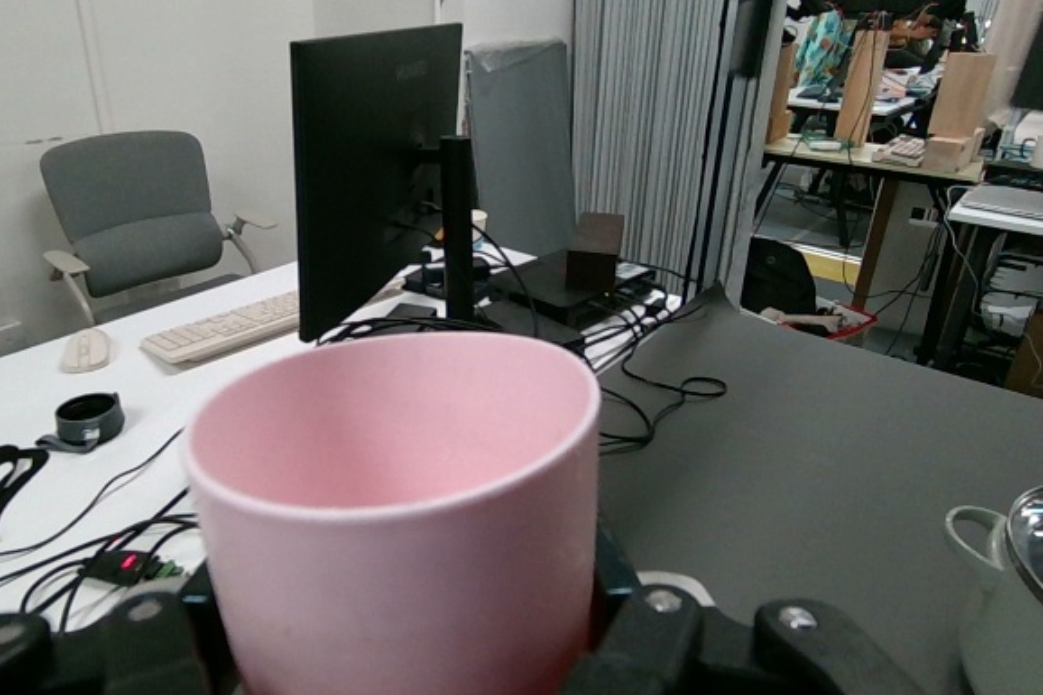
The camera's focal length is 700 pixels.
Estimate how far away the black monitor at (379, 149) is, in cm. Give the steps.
Physical span ~ 31.3 cm
Edges: (375, 34), (384, 284)
Apparent span = sqrt((384 - 375)**2 + (284 - 34)**2) = 250 px
Distance = focal length * physical span / apparent span = 700 * 31.3 / 250 = 87.6 cm
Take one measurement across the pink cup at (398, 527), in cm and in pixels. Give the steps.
Physical span ~ 5.8 cm
Edges: (203, 527), (594, 527)
Apparent span = 594 - 203 = 391 px
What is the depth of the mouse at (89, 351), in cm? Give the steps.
Physical span ~ 6.6 cm
Edges: (65, 351), (110, 351)
Apparent span = 110 - 65 = 45 px
Distance = focal length * physical span / apparent span = 700 * 6.6 / 45 = 102.7 cm
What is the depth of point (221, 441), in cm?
11.9
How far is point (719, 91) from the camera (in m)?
1.12
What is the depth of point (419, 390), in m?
0.15
